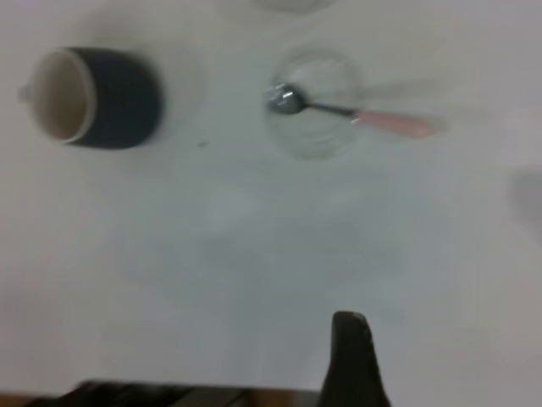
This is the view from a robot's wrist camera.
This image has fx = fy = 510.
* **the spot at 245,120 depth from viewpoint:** 0.465 m
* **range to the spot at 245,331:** 0.497 m
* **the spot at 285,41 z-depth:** 0.439 m
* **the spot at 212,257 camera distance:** 0.502 m
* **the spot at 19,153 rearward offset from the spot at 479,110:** 0.227 m
